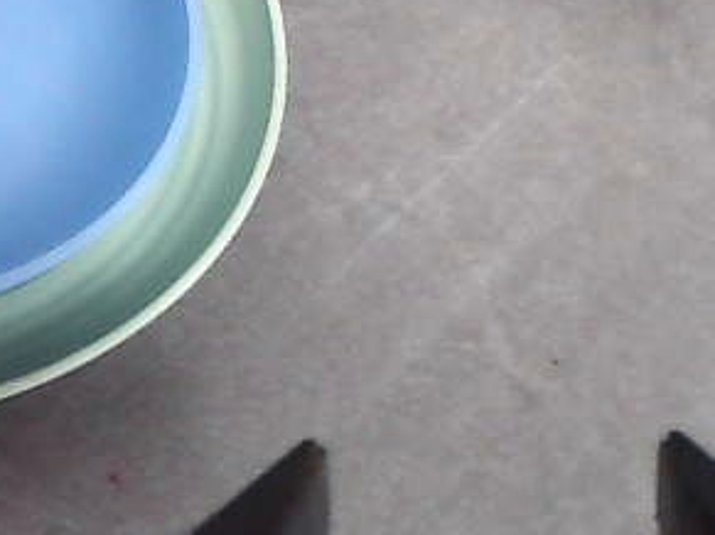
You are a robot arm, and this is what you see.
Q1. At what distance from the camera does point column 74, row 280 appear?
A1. Around 26.1 cm

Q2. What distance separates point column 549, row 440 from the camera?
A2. Around 32.5 cm

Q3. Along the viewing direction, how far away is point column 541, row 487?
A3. Around 31.9 cm

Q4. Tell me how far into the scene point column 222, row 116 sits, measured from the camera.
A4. Around 28.0 cm

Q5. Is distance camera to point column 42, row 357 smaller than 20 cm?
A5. No

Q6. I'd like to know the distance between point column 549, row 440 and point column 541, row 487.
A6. Around 1.4 cm

